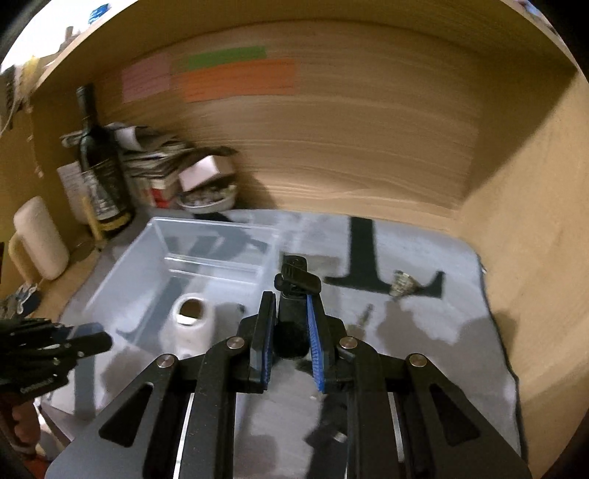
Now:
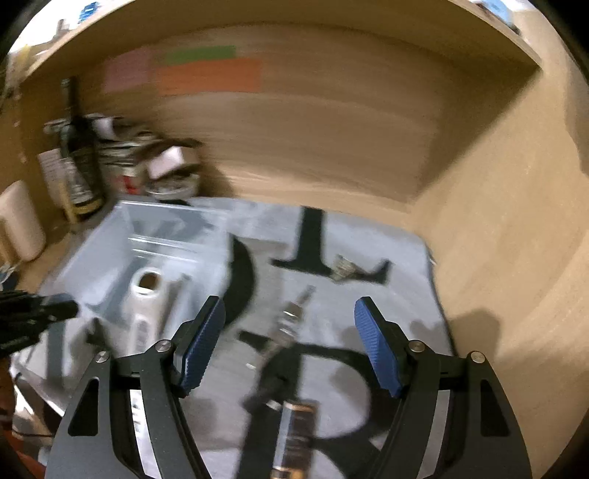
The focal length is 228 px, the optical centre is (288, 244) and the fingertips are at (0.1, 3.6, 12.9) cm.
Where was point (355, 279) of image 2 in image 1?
[413, 294]
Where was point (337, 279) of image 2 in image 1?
[395, 296]
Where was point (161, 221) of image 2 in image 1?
[198, 238]
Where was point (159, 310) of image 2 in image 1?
[206, 343]
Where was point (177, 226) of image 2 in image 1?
[216, 242]
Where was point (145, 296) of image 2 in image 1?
[189, 327]
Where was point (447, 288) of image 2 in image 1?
[500, 297]
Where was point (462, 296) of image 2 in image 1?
[516, 305]
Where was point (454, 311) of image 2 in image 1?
[508, 321]
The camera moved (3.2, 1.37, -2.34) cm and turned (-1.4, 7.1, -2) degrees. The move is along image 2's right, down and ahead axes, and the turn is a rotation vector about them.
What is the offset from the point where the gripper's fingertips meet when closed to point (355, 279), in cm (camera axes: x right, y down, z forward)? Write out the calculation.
Same point in image 1: (413, 294)
Lens distortion: too large to triangulate
Estimated depth ≈ 29.3 cm
Right of the camera ≈ 9.0 cm
Down from the camera ≈ 4.7 cm
From the fingertips = (right, down, depth) − fingertips = (9.0, 4.7, 29.3) − (0.1, 3.6, 12.9) = (8.9, 1.1, 16.4) cm
Between the fingers? no
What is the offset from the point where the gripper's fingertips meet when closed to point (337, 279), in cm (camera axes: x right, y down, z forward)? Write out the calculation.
Same point in image 1: (395, 296)
Lens distortion: too large to triangulate
Estimated depth ≈ 28.8 cm
Right of the camera ≈ 6.3 cm
Down from the camera ≈ 4.6 cm
From the fingertips = (right, down, depth) − fingertips = (6.3, 4.6, 28.8) − (0.1, 3.6, 12.9) = (6.2, 1.0, 15.9) cm
Between the fingers? no
